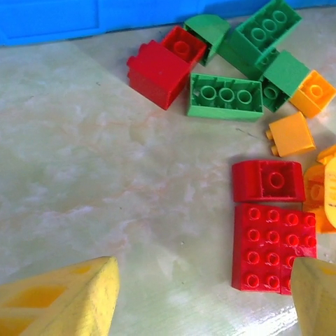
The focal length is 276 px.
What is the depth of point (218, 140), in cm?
24.3
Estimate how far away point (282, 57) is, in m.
0.24
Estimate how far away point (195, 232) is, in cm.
21.7
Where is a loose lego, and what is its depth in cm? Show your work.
Location: (267, 180)
Edge pixels: (231, 181), (303, 181)
Span in the image = 303 - 231 = 72 px
Actual span: about 5.9 cm
Depth = focal length * actual span / span in the image = 276 * 5.9 / 72 = 22.6 cm
